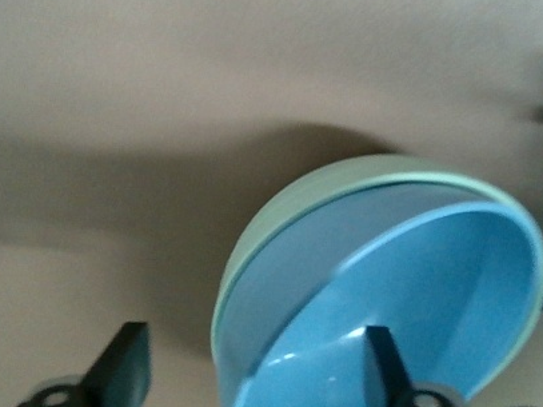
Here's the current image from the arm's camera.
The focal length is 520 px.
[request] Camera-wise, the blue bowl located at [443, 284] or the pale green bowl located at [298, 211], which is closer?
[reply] pale green bowl
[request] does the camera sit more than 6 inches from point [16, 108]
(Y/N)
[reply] Y
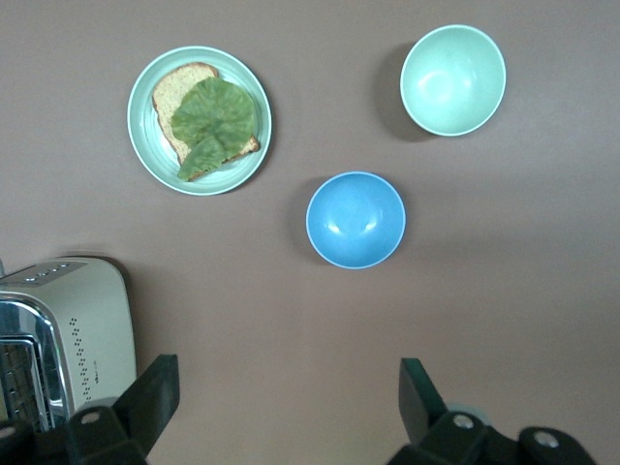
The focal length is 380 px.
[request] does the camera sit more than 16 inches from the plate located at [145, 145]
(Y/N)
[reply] Y
